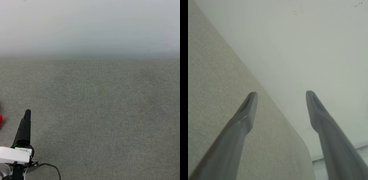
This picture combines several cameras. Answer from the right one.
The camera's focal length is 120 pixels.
### What's the z-distance of the point at (298, 143) from the camera?
22.8 inches

### In three-dimensional space, how far apart are the point at (287, 111) and the point at (213, 94)?
24.7 inches

### Please determine how far apart the point at (298, 143) and the point at (206, 36) are.
21.5 inches

